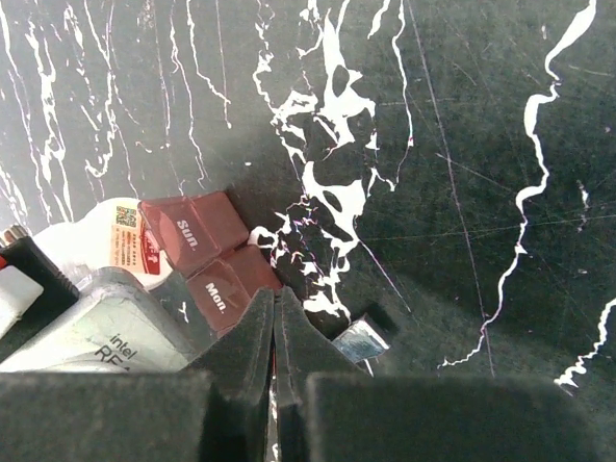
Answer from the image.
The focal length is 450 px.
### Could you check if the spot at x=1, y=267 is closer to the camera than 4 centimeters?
No

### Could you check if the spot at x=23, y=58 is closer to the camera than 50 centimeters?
Yes

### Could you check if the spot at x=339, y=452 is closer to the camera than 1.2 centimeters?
No

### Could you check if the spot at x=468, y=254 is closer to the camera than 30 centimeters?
Yes

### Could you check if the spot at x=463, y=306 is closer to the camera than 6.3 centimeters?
No

